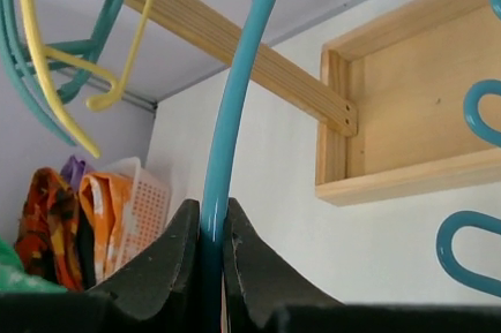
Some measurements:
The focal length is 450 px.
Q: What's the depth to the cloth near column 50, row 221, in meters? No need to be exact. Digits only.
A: 0.78
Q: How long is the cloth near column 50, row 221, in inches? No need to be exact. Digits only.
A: 8
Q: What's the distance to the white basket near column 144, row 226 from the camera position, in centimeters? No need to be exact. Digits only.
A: 88
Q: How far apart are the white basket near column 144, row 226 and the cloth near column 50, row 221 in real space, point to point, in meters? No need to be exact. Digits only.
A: 0.18
